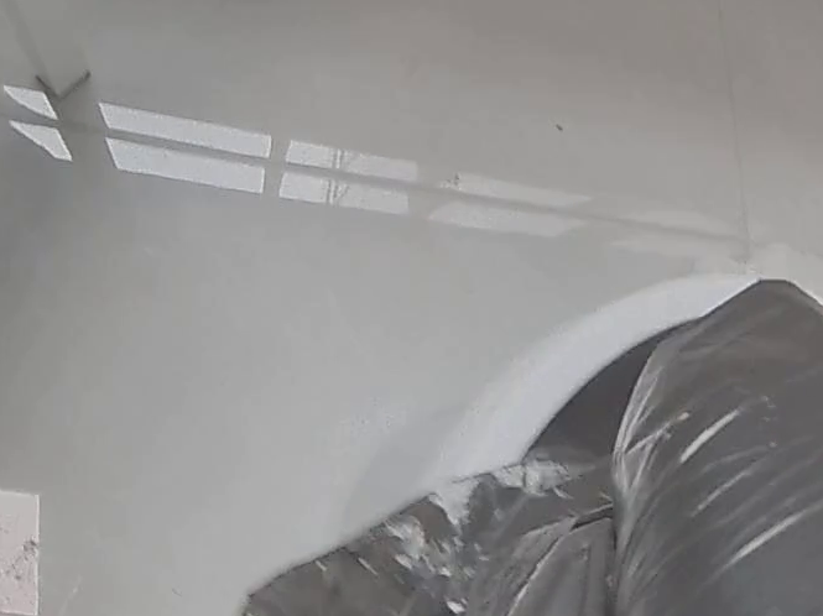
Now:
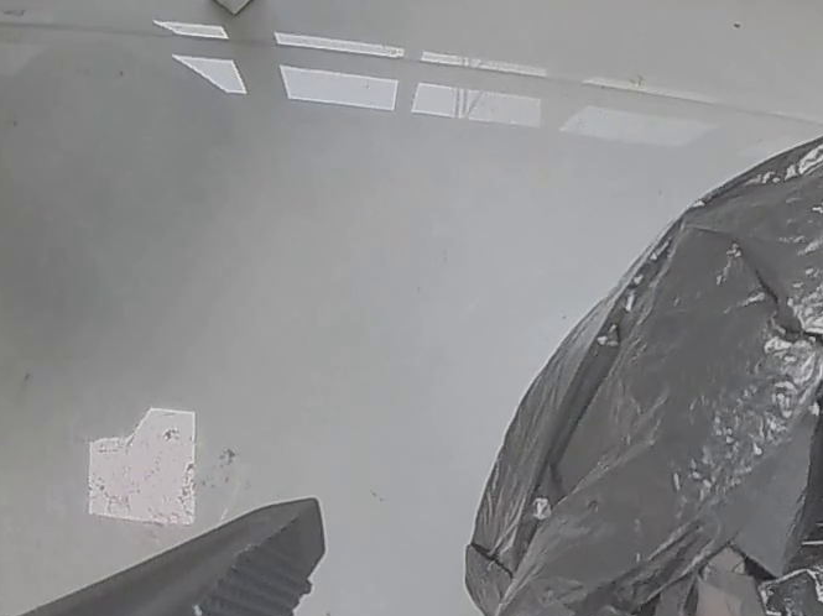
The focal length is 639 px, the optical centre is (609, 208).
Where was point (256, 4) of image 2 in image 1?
[82, 87]
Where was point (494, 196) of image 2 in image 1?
[304, 292]
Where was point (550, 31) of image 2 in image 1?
[371, 128]
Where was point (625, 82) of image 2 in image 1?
[444, 181]
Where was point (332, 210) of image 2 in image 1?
[141, 301]
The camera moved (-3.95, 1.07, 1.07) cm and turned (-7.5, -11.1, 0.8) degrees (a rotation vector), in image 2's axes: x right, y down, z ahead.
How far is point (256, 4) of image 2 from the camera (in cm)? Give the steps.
Match in image 1: (82, 87)
Lens distortion: too large to triangulate
Estimated depth ~ 34.7 cm
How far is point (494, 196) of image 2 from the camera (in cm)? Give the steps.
Match in image 1: (304, 292)
Lens distortion: too large to triangulate
Estimated depth ~ 37.6 cm
